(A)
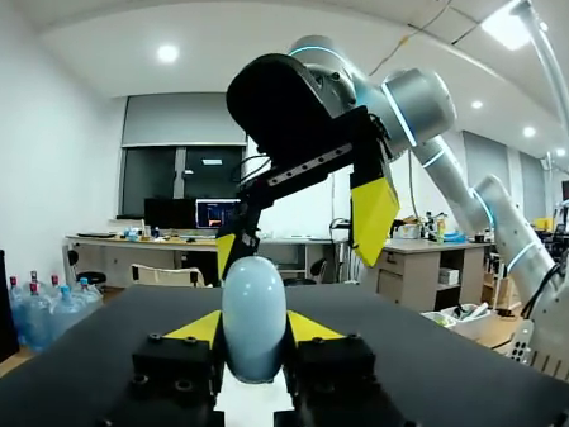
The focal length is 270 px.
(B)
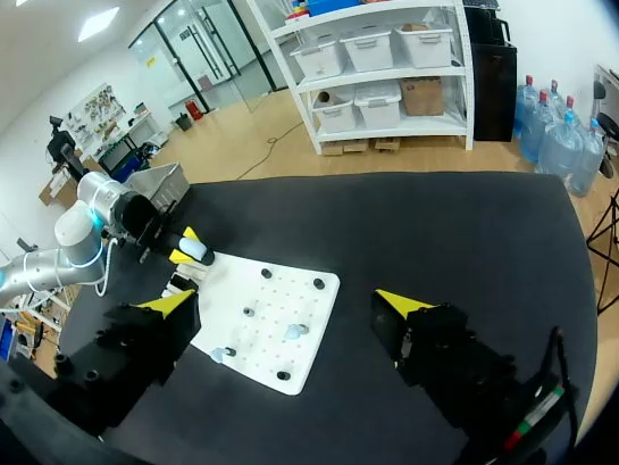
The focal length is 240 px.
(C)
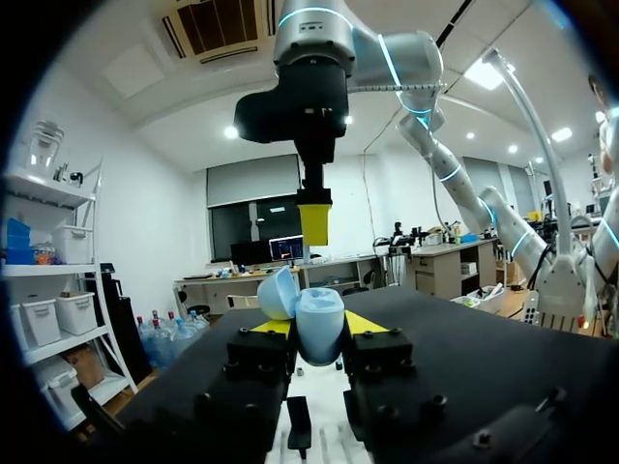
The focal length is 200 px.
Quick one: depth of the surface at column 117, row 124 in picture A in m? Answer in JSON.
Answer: {"answer_m": 2.78}
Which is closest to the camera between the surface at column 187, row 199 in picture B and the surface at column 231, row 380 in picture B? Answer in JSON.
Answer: {"answer": "surface at column 231, row 380 in picture B"}
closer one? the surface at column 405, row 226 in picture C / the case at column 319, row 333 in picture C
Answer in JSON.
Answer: {"answer": "case at column 319, row 333 in picture C"}
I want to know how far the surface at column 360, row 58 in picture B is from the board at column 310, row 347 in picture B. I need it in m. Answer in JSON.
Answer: {"answer_m": 1.42}
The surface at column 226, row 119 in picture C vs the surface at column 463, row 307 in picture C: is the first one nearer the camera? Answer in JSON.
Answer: {"answer": false}
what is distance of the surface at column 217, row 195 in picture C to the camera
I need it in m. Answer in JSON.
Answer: {"answer_m": 3.05}
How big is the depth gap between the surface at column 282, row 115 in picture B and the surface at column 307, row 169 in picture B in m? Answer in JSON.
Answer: {"answer_m": 0.76}
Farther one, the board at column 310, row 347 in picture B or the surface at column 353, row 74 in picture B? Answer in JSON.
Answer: {"answer": "surface at column 353, row 74 in picture B"}
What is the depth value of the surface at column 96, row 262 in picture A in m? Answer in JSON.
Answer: {"answer_m": 2.52}
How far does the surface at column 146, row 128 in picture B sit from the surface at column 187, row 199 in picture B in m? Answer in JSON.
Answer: {"answer_m": 4.43}
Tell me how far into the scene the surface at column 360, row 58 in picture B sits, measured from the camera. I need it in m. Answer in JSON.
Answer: {"answer_m": 1.09}
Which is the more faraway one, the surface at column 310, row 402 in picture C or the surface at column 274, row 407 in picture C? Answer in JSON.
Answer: {"answer": "surface at column 310, row 402 in picture C"}
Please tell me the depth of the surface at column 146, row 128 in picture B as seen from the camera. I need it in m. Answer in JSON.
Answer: {"answer_m": 3.48}
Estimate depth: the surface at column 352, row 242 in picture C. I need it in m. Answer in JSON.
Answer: {"answer_m": 3.11}
